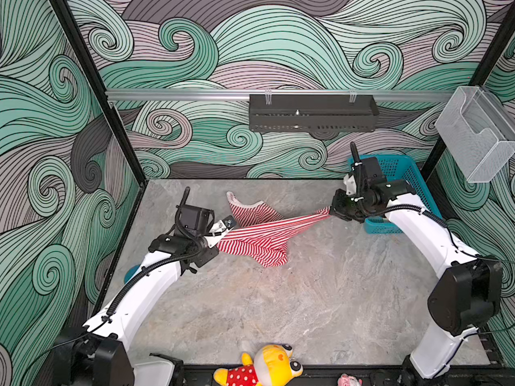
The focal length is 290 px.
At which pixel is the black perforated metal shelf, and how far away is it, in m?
(352, 112), 0.970 m
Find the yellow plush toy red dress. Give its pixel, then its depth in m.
(272, 367), 0.712 m
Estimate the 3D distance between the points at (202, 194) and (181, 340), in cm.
55.7
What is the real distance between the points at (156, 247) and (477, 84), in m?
1.045
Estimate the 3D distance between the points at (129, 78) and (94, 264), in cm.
61.0
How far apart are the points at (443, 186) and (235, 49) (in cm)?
90.8
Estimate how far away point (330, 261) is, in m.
0.997
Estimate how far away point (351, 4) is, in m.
0.790
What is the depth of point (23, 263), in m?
0.681
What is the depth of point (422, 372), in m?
0.630
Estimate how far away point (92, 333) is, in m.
0.419
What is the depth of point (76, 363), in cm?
44.0
